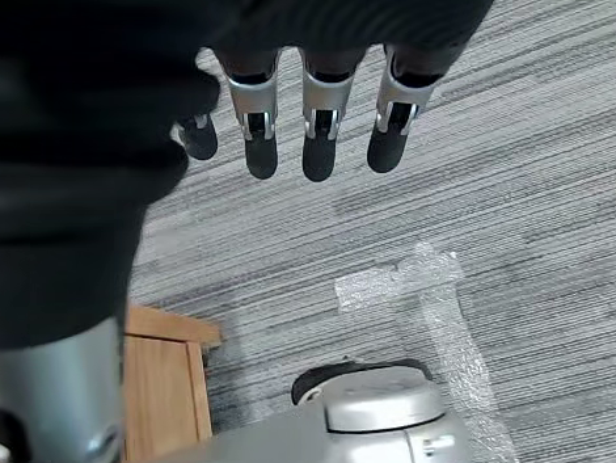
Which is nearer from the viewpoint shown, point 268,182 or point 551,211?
point 551,211

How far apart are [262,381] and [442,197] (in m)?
0.409

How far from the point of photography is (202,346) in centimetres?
58.6

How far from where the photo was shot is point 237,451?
17.1 cm

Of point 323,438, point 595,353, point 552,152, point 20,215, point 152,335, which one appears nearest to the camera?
point 20,215

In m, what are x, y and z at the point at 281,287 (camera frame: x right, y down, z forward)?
(-0.045, 0.094, 0.654)

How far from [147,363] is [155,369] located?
0.015m

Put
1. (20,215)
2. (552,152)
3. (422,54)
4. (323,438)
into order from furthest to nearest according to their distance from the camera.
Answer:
(552,152)
(323,438)
(422,54)
(20,215)

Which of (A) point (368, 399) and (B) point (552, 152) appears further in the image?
(B) point (552, 152)

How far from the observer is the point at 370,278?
637 millimetres

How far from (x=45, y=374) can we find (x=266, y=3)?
2.62 inches

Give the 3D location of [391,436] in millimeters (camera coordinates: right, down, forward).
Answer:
(41, 102, 198)

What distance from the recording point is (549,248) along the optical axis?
60.8cm

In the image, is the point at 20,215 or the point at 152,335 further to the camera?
the point at 152,335

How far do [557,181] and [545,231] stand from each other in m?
0.082

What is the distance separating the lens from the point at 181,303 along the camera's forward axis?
0.670 m

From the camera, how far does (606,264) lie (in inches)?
23.18

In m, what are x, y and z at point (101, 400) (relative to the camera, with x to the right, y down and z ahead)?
(-0.036, 0.029, 0.065)

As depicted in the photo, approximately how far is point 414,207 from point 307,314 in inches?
9.62

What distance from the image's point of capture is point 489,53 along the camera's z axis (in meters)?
0.725

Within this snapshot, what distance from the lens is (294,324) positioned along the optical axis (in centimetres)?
63.3

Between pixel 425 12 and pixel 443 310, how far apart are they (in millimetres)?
583

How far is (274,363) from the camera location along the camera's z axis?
0.618 m
